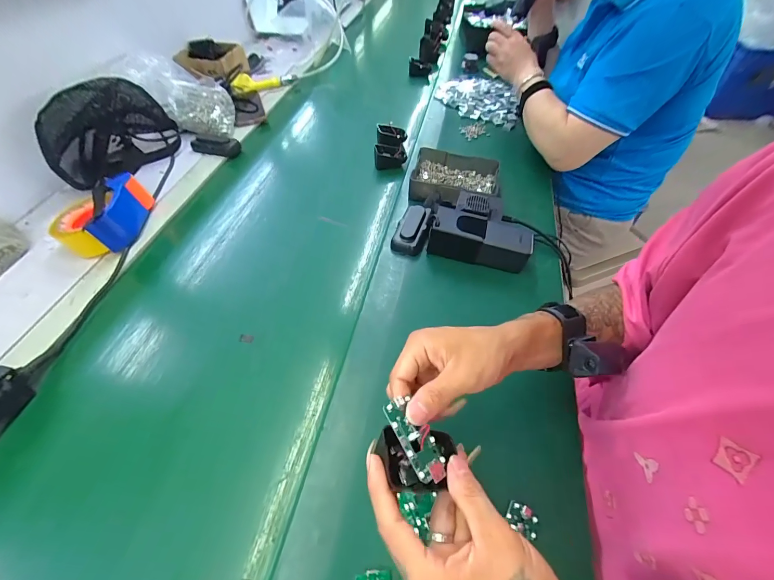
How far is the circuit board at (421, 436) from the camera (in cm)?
25.2
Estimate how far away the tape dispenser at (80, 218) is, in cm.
57.5
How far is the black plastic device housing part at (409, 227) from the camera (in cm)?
57.4
